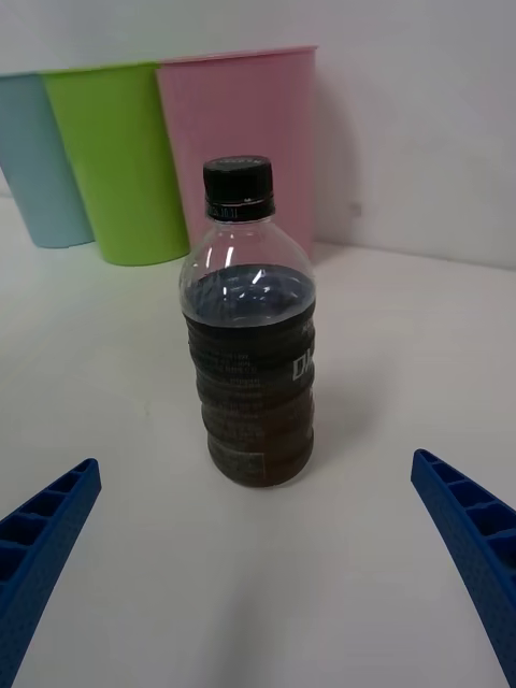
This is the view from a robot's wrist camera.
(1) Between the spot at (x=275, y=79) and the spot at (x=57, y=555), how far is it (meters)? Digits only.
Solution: 0.396
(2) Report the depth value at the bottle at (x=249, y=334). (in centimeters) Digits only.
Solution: 19.2
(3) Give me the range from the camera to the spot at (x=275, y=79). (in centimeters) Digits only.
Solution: 36.8
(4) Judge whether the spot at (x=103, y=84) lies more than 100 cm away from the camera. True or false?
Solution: false
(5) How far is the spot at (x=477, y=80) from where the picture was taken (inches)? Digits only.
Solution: 15.8
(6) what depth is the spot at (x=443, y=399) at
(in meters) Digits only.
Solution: 0.309
